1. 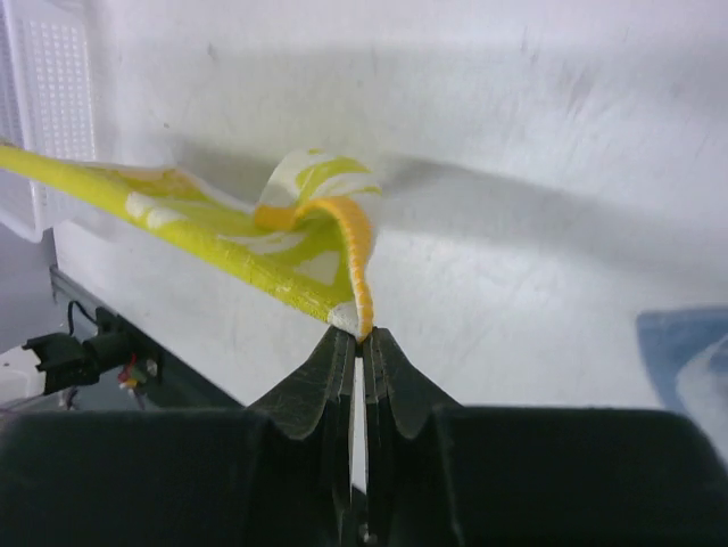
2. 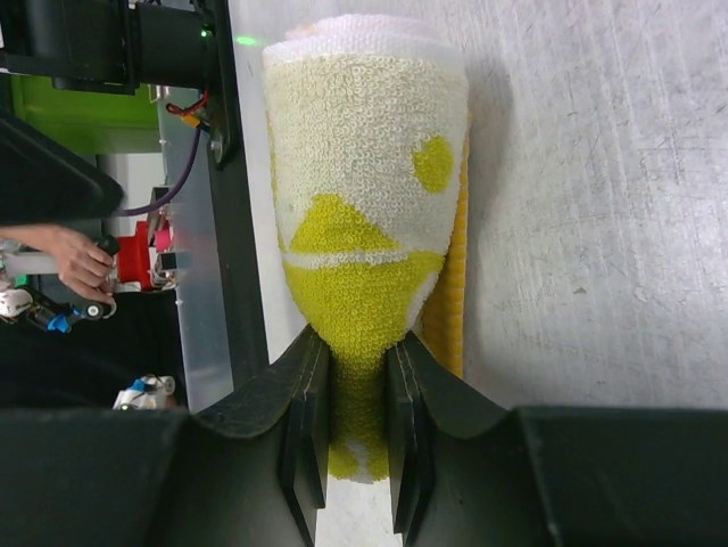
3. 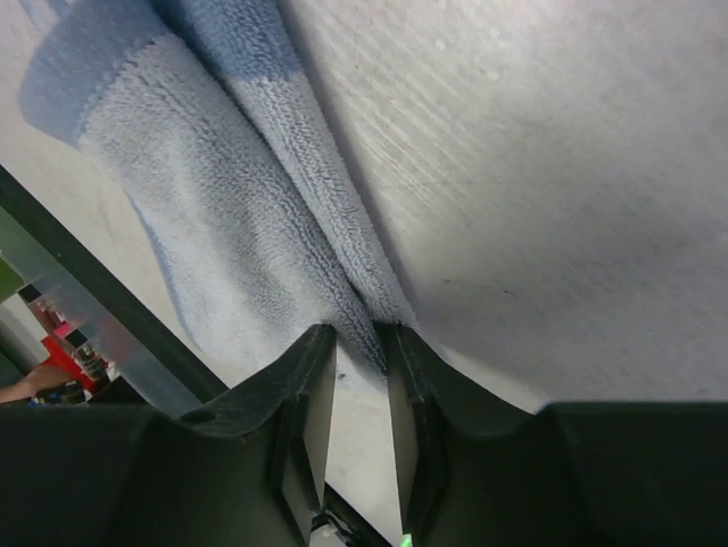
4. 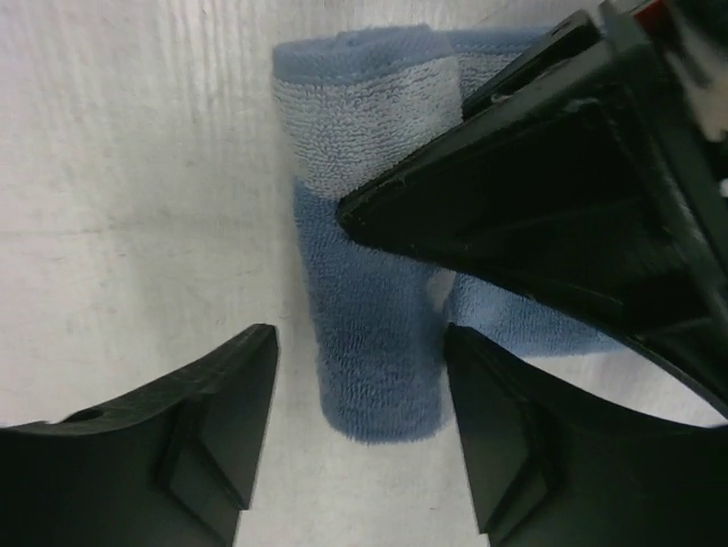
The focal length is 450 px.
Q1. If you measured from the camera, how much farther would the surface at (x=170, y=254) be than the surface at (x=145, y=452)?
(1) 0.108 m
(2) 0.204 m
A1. (1) 0.108 m

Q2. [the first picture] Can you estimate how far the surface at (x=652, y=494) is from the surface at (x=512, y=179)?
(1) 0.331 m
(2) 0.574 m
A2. (1) 0.331 m

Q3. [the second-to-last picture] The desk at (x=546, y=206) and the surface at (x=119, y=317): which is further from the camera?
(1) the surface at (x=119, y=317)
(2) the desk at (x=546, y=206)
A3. (1) the surface at (x=119, y=317)

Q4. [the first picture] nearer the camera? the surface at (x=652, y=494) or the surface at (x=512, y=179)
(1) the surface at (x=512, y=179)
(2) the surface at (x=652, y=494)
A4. (2) the surface at (x=652, y=494)

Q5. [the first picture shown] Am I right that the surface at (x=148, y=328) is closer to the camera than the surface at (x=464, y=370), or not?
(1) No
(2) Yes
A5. (1) No

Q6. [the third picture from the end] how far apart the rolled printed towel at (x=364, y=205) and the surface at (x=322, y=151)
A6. 0.017 m

